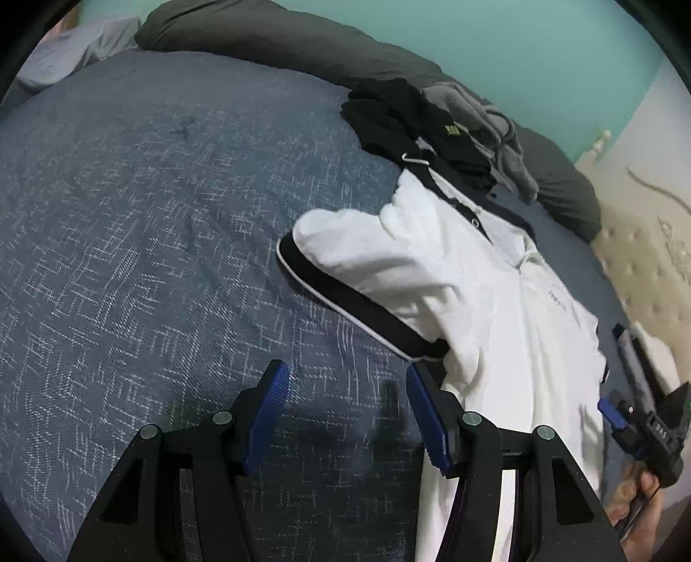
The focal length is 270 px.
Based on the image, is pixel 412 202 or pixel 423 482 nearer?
pixel 423 482

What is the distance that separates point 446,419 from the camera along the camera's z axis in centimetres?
7.4

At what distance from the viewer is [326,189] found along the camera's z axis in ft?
0.729

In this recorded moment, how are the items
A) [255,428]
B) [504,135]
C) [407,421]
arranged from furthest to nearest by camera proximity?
[504,135]
[407,421]
[255,428]

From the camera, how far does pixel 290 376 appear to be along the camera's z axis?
123 millimetres

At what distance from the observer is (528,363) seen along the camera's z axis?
0.669 feet

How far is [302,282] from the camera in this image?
149 mm

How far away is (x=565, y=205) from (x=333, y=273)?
1.021 meters

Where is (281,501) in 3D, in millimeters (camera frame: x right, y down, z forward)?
(-30, 93, 91)

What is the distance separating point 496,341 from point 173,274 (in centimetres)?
24.0

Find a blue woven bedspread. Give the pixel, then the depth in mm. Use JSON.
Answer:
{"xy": [151, 225], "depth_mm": 127}

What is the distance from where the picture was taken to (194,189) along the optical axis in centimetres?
15.8

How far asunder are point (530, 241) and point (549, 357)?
0.226m

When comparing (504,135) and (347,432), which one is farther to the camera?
(504,135)

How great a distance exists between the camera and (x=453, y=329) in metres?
0.132

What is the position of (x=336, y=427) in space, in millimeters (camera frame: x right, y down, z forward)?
(-5, 66, 121)

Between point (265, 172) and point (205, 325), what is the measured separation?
0.147 meters

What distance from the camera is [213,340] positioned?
114 millimetres
